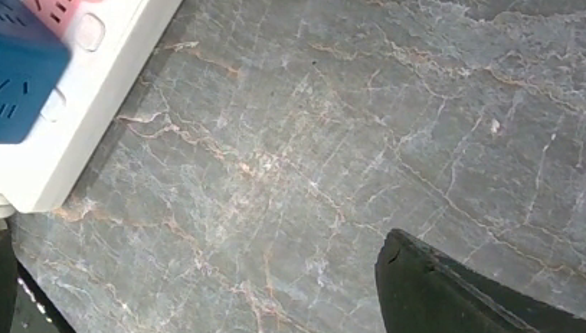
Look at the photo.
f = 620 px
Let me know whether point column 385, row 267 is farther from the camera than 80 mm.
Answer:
yep
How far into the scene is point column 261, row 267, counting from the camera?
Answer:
Estimated at 293 mm.
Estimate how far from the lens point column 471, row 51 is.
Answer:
Maybe 256 mm.
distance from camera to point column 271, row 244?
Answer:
Approximately 290 mm.
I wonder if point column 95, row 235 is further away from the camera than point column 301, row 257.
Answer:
yep
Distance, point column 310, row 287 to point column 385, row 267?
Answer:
It's about 141 mm.
